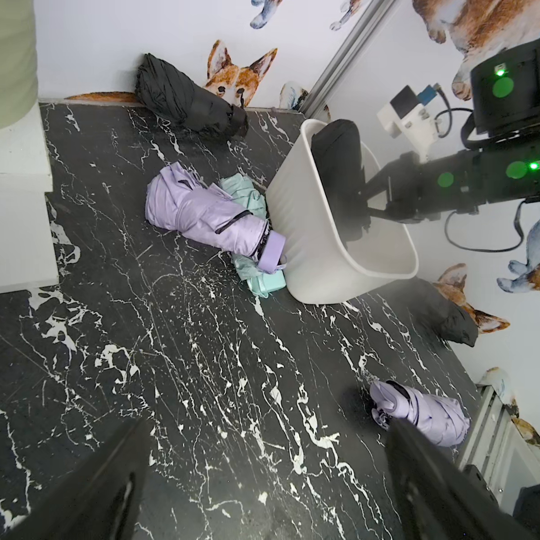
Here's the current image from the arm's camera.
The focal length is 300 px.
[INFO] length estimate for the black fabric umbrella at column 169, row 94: 7 in
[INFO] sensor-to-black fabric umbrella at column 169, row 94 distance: 17 in
